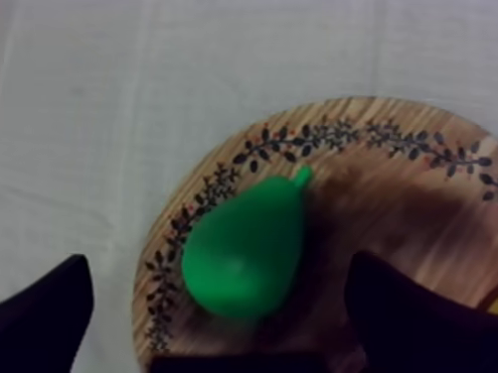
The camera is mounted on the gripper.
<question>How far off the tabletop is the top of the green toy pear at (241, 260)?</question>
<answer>It reaches 6.6 cm.</answer>
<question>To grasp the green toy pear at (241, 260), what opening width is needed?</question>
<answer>It measures about 6.2 cm.</answer>
